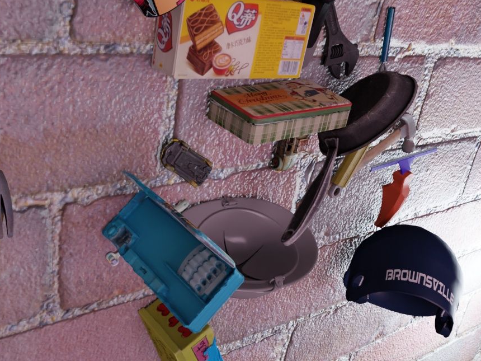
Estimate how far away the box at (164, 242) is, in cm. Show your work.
Opposite edges: (124, 172), (243, 281)
Physical size parallel to the image plane ≈ 20.6 cm
Size in pixels = √((243 - 124)² + (281 - 172)²) = 161 px
Focal length ≈ 510 px
Distance = focal length · physical size / size in pixels = 510 · 20.6 / 161 = 65.3 cm
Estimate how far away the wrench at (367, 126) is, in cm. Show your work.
Opposite edges: (320, 146), (418, 89)
Physical size parallel to the image plane ≈ 21.6 cm
Size in pixels = √((418 - 320)² + (146 - 89)²) = 113 px
Distance = focal length · physical size / size in pixels = 510 · 21.6 / 113 = 97.5 cm
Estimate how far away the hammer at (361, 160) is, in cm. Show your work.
Opposite edges: (318, 196), (415, 127)
Physical size parallel to the image plane ≈ 24.0 cm
Size in pixels = √((415 - 318)² + (196 - 127)²) = 119 px
Distance = focal length · physical size / size in pixels = 510 · 24.0 / 119 = 102.9 cm
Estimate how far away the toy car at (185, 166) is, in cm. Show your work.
Opposite edges: (162, 147), (208, 177)
Physical size parallel to the image plane ≈ 8.2 cm
Size in pixels = √((208 - 162)² + (177 - 147)²) = 55 px
Distance = focal length · physical size / size in pixels = 510 · 8.2 / 55 = 76.0 cm
